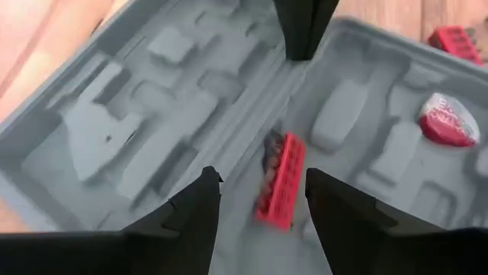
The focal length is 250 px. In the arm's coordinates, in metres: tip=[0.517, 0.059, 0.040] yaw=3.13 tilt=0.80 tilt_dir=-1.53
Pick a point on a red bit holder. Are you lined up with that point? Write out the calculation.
Red bit holder: at (281, 180)
Where the gripper would land if it went straight down: (265, 194)
Offset right in the image ~ 0.009 m
Offset up in the image ~ 0.007 m
Image right, in the arm's axes = (cos(yaw), sin(yaw)) = (cos(3.13), sin(3.13)) = (-1.000, 0.012)
Image up, in the arm's axes = (-sin(yaw), cos(yaw)) = (-0.012, -1.000)
Move = offset right * image right + offset up * image up = 0.009 * (-1.000, 0.012) + 0.007 * (-0.012, -1.000) = (-0.009, -0.007) m
Target = tip + move = (0.517, 0.059) + (-0.009, -0.007) = (0.508, 0.052) m
Length of the move = sqrt((-0.009)**2 + (-0.007)**2) = 0.011 m
Lined up (within 0.02 m)? 0.011 < 0.02, so yes
